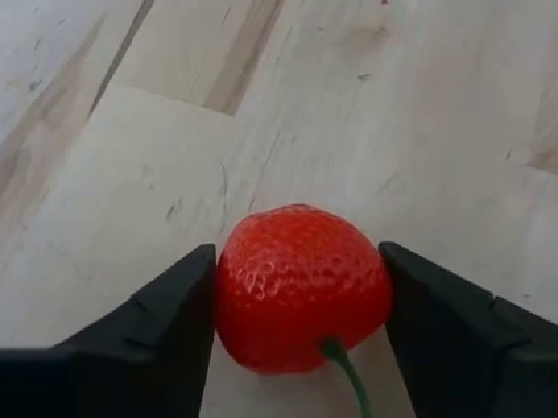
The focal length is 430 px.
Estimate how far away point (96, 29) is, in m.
0.14
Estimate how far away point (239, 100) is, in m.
0.13
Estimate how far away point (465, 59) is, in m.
0.14
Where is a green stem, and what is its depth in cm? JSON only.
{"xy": [333, 351], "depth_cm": 8.7}
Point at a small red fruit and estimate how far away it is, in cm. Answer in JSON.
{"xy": [304, 290], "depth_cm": 8.5}
